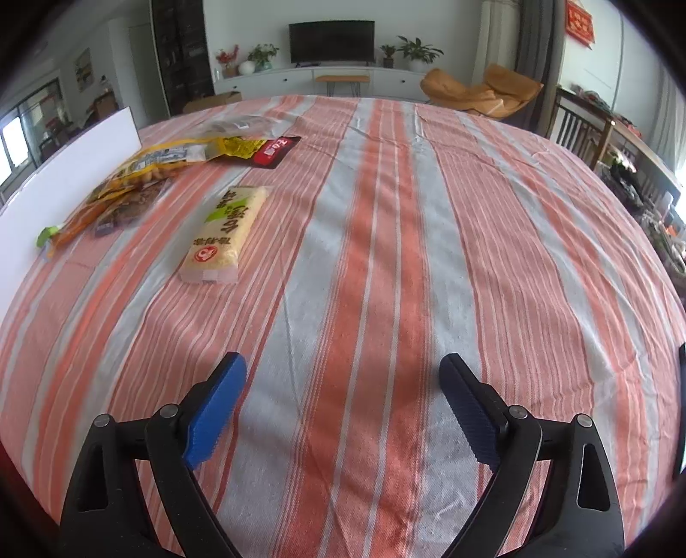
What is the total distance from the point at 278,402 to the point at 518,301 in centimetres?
14.6

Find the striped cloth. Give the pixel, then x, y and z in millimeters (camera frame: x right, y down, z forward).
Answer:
[429, 258], at (56, -16, 159)

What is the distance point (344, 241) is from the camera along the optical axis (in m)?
0.169

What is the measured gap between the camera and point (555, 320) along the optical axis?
0.126m

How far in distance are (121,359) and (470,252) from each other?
0.767 feet

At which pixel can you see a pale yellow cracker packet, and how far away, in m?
(223,234), 0.153 m

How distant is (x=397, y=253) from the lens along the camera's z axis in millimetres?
162

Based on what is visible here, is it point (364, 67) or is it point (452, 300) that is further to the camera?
point (364, 67)

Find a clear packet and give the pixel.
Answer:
(240,125)

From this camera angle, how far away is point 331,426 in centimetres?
10.0

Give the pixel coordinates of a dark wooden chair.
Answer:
[583,133]

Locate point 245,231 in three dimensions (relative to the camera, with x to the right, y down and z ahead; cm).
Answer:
(-6.2, -3.4, 16.3)

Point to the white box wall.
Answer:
[64, 172]

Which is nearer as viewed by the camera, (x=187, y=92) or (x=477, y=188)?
(x=477, y=188)

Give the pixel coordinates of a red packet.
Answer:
(275, 150)

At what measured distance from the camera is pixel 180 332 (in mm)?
127

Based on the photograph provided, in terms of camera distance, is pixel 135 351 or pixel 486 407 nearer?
pixel 486 407

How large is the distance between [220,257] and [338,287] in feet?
0.233

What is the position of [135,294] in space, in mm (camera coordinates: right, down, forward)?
(-143, 7, 144)

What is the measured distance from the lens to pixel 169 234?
0.182 meters

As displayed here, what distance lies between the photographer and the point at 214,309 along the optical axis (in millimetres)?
137

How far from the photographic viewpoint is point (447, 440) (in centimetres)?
9.3

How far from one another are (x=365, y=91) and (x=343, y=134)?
2.458 metres
